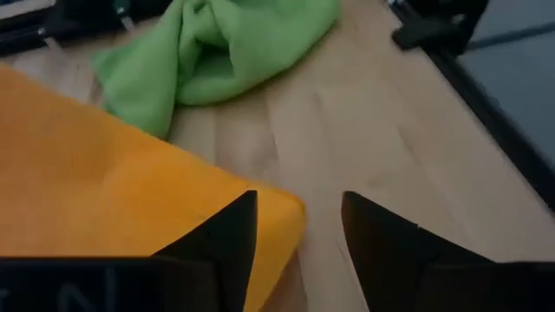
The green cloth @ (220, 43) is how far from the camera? I'd say 260 mm.
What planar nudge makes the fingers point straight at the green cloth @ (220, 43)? Go 66 mm left and 67 mm up.
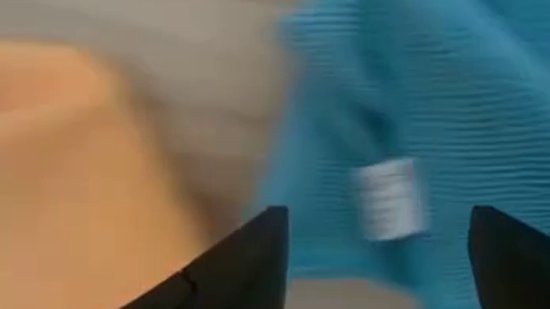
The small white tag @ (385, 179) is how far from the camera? I'd say 162 mm.
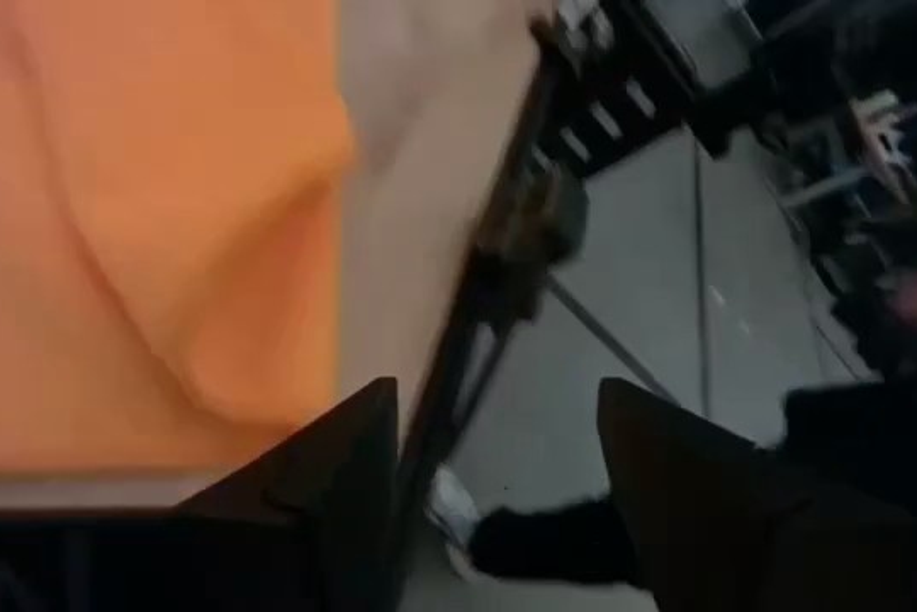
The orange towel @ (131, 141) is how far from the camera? I'd say 149 mm.
